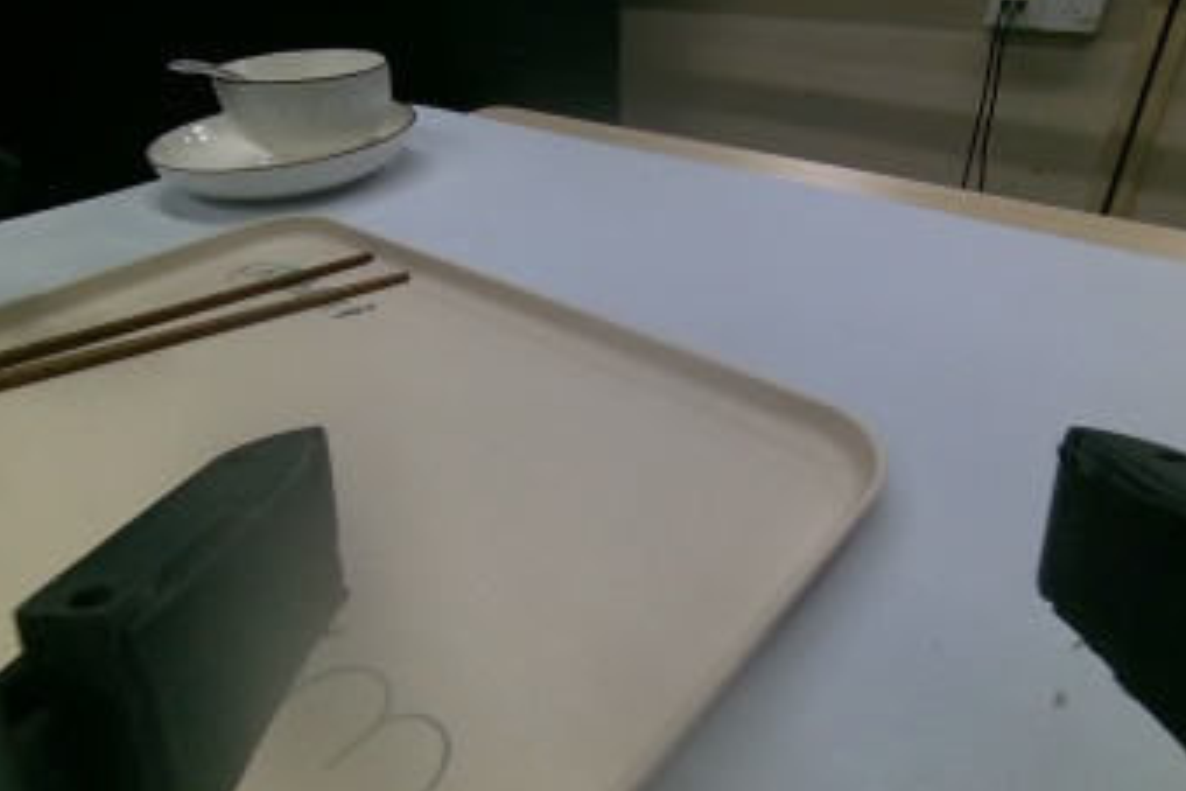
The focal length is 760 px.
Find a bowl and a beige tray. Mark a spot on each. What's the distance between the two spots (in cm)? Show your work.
Bowl: pixel (309, 99), depth ~ 47.0 cm
Beige tray: pixel (603, 498), depth ~ 23.9 cm
Gap across the image ~ 28.9 cm
Depth gap = 47.0 - 23.9 = 23.1 cm
Straight-line distance = sqrt(gap across the image**2 + depth gap**2) = sqrt(28.9**2 + 23.1**2) = 37.0 cm
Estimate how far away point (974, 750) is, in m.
0.168
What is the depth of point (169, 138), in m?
0.509
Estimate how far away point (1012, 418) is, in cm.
26.9
